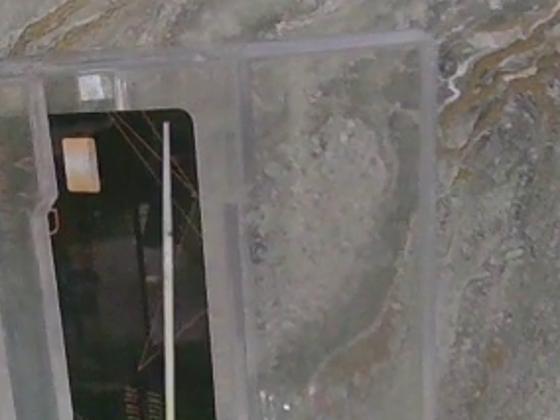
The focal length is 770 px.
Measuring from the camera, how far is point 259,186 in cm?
19.5

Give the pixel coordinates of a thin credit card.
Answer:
(113, 304)

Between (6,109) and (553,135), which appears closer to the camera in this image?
(6,109)

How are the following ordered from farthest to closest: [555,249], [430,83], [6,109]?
[555,249] → [430,83] → [6,109]

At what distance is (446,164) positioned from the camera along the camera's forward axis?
21.3cm

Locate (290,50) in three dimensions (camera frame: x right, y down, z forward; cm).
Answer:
(0.2, -3.9, 19.2)

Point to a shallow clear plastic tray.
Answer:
(350,267)

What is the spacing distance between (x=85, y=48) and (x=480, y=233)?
0.117 meters

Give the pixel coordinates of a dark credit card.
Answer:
(115, 344)

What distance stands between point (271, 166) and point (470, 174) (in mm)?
56

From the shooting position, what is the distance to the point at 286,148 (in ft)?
0.643

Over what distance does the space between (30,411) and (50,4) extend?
0.323ft

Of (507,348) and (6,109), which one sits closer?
(6,109)

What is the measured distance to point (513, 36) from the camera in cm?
21.3

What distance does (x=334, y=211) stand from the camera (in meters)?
0.204

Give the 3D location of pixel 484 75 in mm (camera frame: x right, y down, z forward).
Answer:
(52, -35, 212)

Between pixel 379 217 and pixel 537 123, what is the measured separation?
5.1cm

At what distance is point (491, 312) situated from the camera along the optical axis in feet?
0.745

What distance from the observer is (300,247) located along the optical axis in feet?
0.664

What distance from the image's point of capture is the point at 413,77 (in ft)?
0.672
